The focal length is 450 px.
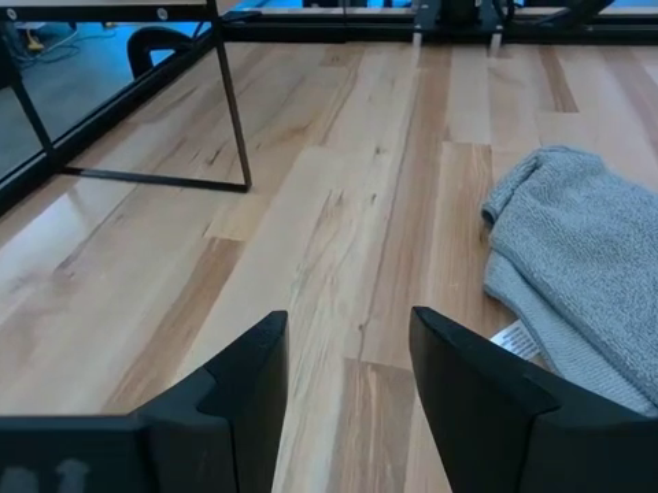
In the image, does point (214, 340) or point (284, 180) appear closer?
point (214, 340)

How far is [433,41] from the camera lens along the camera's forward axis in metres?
0.650

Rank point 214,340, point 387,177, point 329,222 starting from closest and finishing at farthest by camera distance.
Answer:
1. point 214,340
2. point 329,222
3. point 387,177

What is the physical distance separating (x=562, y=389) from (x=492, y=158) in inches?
14.75

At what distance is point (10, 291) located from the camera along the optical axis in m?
0.296

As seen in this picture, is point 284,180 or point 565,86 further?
point 565,86

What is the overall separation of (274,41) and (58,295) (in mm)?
542

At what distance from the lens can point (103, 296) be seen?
29.1cm

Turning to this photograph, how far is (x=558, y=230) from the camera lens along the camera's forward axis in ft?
0.965

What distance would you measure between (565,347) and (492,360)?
19.5 cm

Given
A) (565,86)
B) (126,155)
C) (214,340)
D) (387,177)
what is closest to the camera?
(214,340)

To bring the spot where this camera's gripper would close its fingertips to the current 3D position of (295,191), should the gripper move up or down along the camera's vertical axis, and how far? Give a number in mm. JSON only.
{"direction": "up", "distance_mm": 67}

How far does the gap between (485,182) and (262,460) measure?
348 millimetres

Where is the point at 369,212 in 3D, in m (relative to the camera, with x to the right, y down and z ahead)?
(0.031, -0.026, 0.352)

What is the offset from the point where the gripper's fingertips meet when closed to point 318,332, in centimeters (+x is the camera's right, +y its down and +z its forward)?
(-1.1, 3.1, 15.6)

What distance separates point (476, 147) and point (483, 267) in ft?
0.543

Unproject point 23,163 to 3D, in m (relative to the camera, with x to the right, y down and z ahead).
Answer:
(-0.282, -0.077, 0.394)

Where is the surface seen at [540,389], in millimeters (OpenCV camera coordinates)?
(31, 21, 66)

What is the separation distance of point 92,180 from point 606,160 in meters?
0.464

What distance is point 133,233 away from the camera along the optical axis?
340mm

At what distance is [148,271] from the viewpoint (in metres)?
0.308

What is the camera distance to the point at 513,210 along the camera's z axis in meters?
0.310

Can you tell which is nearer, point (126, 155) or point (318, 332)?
point (318, 332)

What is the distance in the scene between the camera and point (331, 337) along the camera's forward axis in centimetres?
26.2

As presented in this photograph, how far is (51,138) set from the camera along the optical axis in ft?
1.381

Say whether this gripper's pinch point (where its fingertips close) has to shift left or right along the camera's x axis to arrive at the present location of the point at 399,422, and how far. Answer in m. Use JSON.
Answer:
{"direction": "right", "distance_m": 0.031}

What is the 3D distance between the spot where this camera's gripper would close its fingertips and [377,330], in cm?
16.0
